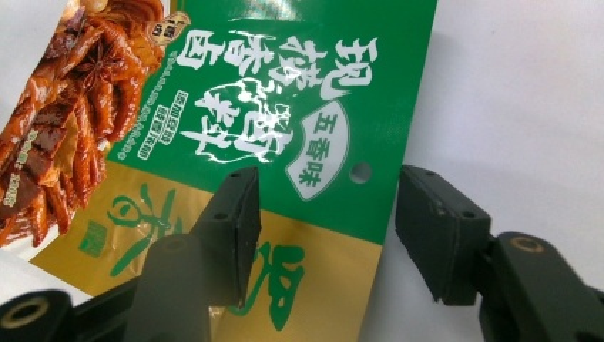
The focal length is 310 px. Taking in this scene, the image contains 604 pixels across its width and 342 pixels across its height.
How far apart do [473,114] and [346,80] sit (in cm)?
5.1

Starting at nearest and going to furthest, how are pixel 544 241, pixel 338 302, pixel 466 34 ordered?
pixel 544 241 < pixel 338 302 < pixel 466 34

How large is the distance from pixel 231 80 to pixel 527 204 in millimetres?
128

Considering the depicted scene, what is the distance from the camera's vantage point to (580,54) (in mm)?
117

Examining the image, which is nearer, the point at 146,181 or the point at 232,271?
the point at 232,271

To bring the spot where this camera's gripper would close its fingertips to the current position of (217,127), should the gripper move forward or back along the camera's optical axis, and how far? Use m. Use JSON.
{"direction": "forward", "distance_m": 0.025}

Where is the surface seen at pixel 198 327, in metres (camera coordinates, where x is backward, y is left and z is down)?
(-0.048, 0.016, 0.024)

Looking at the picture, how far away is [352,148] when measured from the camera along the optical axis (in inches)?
4.60

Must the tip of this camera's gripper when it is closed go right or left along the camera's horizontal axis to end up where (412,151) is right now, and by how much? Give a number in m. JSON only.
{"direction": "right", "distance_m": 0.035}

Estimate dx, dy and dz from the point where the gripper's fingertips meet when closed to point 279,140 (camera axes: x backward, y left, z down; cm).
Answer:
(-1.6, 1.8, -1.9)

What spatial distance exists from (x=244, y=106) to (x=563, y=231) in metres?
0.127

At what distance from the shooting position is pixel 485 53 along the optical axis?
0.126m

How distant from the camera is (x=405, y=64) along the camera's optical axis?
119 millimetres

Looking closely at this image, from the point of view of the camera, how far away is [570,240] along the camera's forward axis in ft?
0.332

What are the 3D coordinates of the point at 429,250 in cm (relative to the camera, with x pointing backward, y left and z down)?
(-7.7, -3.2, 2.0)

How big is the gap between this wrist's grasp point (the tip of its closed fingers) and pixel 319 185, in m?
0.005

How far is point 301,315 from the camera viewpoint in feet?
0.342

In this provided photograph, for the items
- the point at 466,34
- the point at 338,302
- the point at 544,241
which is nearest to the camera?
the point at 544,241

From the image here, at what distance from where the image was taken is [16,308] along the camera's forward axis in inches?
2.06

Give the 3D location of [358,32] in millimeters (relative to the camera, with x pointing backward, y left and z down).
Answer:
(-131, -24, -59)

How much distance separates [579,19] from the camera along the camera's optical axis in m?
0.121

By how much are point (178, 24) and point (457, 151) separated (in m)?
0.149

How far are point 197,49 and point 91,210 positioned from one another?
9.2cm

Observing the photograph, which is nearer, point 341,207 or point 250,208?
point 250,208

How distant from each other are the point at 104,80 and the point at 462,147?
0.582 ft

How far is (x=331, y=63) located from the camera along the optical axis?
13.1 cm

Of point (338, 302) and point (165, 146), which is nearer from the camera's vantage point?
point (338, 302)
